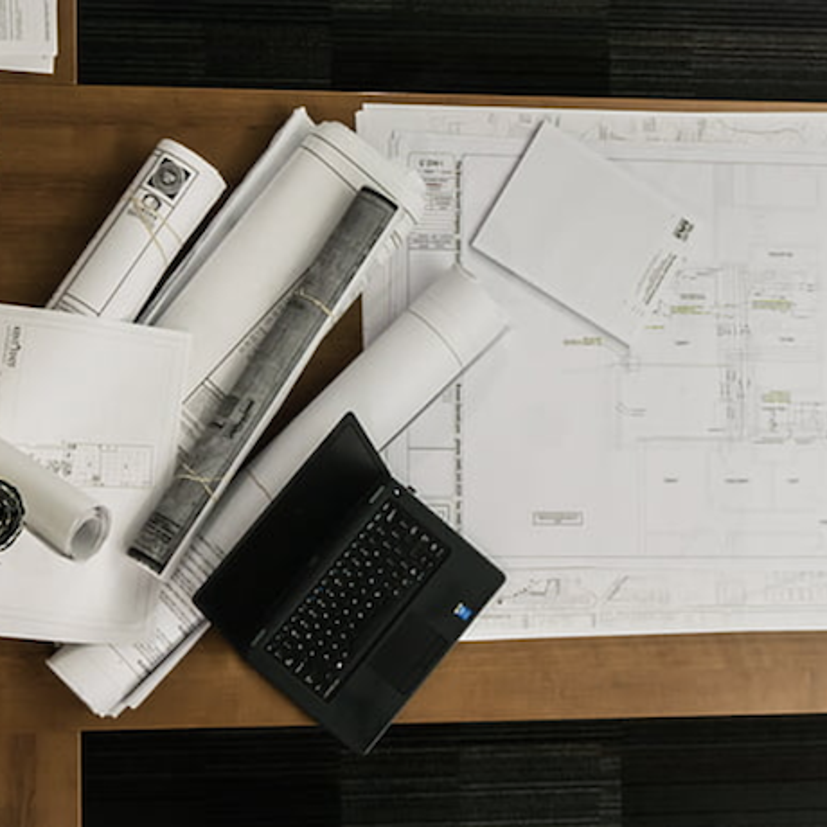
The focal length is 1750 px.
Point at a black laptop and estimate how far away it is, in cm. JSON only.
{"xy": [349, 590], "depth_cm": 245.3}
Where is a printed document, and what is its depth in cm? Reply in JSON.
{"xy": [83, 443], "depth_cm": 240.6}
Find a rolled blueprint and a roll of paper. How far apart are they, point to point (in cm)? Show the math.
Rolled blueprint: at (245, 500), depth ≈ 246.2 cm
Roll of paper: at (261, 382), depth ≈ 242.7 cm
Difference across the image ≈ 16.8 cm
Depth difference = 246.2 - 242.7 = 3.5 cm
Distance = √(difference across the image² + depth difference²) = √(16.8² + 3.5²) = 17.2 cm
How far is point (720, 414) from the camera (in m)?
2.61
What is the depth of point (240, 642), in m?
2.45
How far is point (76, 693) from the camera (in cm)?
243.0
